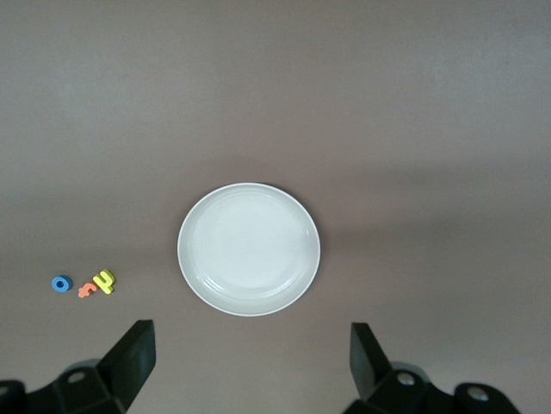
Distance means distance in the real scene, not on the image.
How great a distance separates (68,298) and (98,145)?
245 mm

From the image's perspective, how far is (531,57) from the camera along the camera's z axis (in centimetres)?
42.3

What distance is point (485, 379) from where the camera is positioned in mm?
540

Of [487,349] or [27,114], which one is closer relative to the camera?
[27,114]

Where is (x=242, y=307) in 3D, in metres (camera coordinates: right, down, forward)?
(-0.053, 0.147, 0.496)

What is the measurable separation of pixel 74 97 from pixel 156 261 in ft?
0.815

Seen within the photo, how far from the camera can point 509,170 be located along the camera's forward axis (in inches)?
18.10

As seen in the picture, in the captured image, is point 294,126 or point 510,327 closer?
point 294,126

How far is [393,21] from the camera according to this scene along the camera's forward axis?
41.3 centimetres

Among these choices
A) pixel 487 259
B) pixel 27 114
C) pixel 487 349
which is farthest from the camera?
pixel 487 349

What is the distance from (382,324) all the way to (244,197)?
0.294 metres

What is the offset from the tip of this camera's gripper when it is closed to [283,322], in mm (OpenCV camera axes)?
(20, 117, 355)

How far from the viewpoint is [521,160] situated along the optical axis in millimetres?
457

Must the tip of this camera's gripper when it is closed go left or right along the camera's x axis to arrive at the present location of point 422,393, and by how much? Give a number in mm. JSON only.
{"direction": "right", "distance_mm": 54}

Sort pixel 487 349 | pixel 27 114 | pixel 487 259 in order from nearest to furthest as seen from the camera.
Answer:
pixel 27 114 < pixel 487 259 < pixel 487 349

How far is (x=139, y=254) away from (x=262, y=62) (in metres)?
0.321

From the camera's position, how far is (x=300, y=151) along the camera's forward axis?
453 millimetres

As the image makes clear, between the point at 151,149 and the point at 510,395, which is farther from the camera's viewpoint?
the point at 510,395

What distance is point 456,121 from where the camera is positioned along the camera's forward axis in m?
0.443

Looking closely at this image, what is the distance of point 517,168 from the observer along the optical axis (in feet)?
1.506

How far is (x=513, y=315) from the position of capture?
0.514 metres

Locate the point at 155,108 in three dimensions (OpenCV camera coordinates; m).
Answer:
(-0.161, -0.132, 0.437)

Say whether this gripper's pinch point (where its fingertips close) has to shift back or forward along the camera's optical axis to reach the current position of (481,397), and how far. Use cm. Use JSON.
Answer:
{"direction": "back", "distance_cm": 7.1}

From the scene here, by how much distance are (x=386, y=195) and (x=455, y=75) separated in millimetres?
176

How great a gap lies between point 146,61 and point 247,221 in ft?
0.805

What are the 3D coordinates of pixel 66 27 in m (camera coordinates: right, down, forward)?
(-0.264, -0.226, 0.412)

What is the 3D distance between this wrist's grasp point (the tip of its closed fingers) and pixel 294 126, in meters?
0.329
